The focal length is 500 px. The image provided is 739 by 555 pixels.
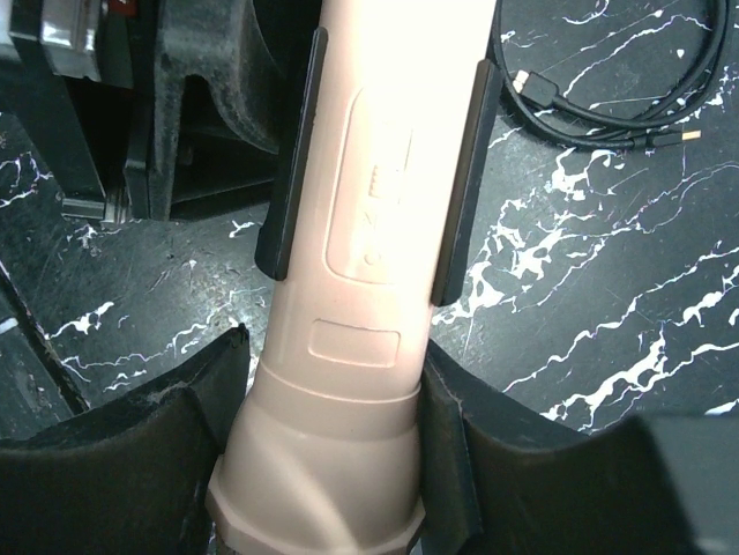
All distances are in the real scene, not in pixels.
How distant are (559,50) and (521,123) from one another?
0.157ft

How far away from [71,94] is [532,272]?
0.28m

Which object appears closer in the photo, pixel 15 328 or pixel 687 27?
pixel 15 328

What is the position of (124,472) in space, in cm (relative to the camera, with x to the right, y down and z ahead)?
(-3.2, 2.6, 6.4)

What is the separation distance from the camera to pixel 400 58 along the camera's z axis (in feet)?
0.30

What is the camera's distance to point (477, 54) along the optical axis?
0.309ft

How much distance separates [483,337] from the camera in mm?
309

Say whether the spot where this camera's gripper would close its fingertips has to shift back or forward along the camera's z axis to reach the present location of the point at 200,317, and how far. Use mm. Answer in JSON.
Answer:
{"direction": "forward", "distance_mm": 144}

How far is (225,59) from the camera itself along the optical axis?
0.220 ft

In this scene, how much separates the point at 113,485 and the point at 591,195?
30.7cm

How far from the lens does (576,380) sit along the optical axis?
1.041 feet

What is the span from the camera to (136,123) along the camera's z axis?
106 mm

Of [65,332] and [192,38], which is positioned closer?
[192,38]

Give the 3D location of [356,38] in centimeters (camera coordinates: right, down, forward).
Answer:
(-0.2, -4.3, 9.1)

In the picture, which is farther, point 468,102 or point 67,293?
point 67,293

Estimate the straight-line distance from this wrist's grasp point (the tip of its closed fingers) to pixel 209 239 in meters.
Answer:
0.17

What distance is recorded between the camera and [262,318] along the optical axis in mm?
296

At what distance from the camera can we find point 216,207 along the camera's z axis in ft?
0.51

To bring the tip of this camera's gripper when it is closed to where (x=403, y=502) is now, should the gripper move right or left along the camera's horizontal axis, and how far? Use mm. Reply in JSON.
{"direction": "right", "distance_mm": 20}

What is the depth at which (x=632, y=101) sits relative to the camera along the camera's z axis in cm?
30.5

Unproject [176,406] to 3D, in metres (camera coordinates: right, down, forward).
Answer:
(-0.034, 0.022, 0.086)

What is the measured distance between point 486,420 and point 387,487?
0.094 feet

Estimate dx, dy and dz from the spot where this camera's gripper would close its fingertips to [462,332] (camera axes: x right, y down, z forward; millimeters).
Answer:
(70, 14, 159)

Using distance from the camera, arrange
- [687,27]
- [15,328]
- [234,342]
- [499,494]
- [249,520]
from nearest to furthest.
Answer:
[499,494], [249,520], [234,342], [15,328], [687,27]

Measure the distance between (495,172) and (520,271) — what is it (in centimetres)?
6.1

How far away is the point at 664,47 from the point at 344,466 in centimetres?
32.6

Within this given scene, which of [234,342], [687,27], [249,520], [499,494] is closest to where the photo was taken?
[499,494]
